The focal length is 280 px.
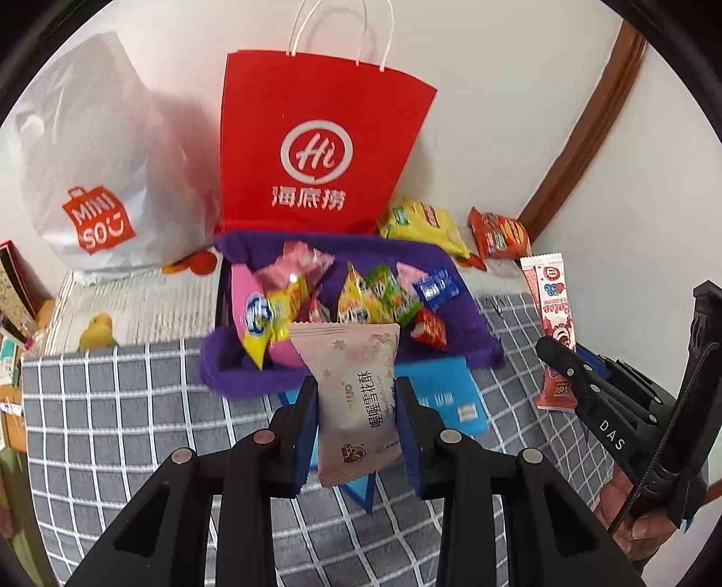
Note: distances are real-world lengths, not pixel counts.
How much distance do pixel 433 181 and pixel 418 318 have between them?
0.993 ft

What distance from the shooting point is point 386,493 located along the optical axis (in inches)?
9.14

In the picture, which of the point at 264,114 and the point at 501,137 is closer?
the point at 264,114

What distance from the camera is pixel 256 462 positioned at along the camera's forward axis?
6.2 cm

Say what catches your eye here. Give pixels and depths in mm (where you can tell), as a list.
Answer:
- white plastic bag [104,158]
- pale pink pastry packet [356,379]: 116 mm
- purple fabric tray [469,316]: 362 mm
- grey checked cloth [135,406]: 204 mm
- red paper bag [315,135]: 261 mm

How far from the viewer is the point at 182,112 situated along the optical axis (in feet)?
0.81

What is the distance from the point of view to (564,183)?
47.3 cm

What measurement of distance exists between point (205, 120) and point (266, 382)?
35.2 centimetres

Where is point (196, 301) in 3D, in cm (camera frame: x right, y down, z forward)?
(-19.5, -1.5, 30.1)

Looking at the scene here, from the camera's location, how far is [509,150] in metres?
0.44

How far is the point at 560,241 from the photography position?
541 mm

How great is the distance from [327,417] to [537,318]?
508mm

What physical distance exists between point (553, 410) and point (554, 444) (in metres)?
0.06

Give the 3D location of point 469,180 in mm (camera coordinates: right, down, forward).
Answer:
(234, -275, 492)

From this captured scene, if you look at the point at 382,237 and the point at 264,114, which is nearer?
the point at 264,114

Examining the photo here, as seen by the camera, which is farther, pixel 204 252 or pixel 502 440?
pixel 204 252

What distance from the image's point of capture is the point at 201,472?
2.41 inches

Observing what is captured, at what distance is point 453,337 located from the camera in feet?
1.19
